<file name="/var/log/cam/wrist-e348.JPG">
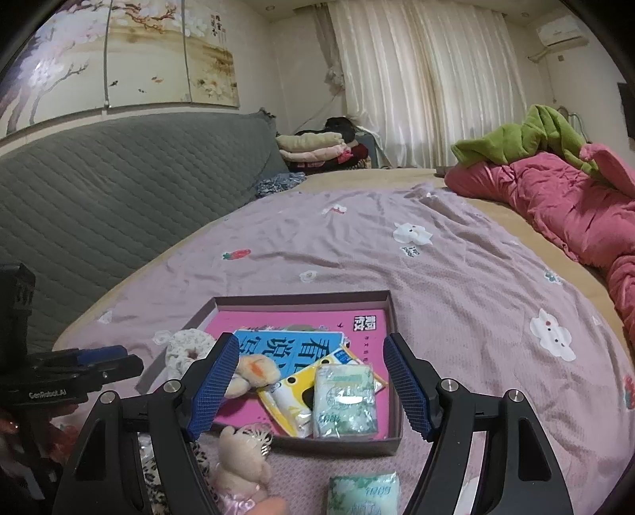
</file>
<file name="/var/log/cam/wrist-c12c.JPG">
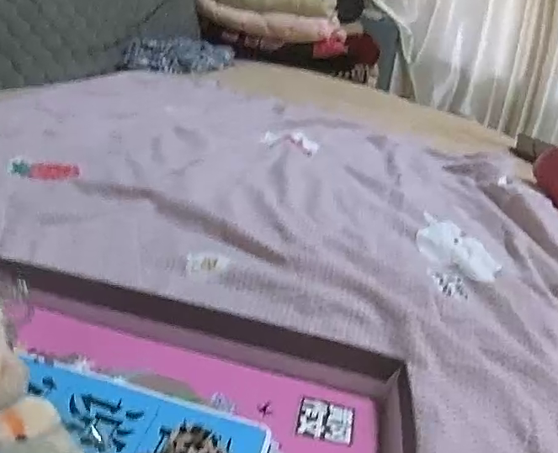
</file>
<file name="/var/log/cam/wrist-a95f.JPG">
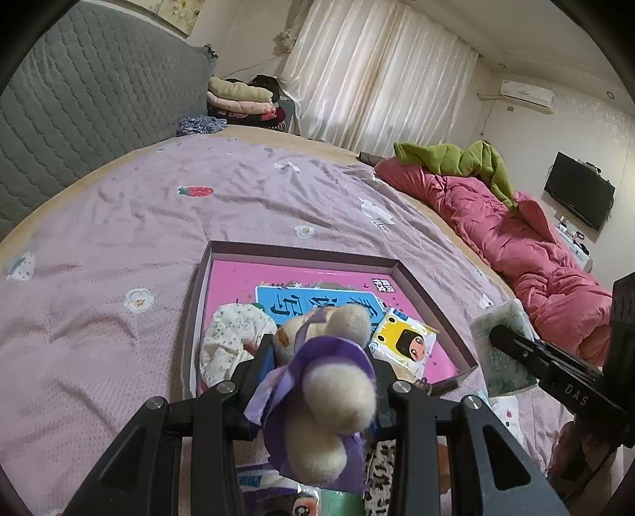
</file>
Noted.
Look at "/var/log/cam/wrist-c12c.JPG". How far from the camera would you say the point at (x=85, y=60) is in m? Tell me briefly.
Around 1.142 m.

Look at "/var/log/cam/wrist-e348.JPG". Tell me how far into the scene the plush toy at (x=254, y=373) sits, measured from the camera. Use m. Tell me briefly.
Depth: 0.232 m.

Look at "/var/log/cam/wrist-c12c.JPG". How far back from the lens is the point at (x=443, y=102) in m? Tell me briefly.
Somewhere near 2.628 m.

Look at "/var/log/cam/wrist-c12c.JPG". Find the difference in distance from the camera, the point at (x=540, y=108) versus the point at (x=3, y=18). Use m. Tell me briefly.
1.565 m, approximately.

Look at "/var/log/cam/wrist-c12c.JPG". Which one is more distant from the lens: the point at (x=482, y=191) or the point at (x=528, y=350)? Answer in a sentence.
The point at (x=482, y=191) sits farther back.

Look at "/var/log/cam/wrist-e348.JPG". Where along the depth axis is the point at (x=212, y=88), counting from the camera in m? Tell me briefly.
1.223 m or so.

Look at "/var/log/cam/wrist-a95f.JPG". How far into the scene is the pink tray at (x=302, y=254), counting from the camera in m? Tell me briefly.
Estimated at 0.347 m.

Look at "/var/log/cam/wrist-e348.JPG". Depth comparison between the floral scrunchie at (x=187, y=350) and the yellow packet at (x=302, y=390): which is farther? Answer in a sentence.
The farther one is the floral scrunchie.

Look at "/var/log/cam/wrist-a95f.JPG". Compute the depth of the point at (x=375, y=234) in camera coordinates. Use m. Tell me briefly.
Estimated at 0.496 m.

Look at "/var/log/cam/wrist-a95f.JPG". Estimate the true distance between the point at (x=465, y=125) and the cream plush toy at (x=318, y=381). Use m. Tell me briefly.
About 3.772 m apart.

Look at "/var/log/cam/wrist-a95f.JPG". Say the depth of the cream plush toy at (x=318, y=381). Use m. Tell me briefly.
Roughly 0.071 m from the viewpoint.

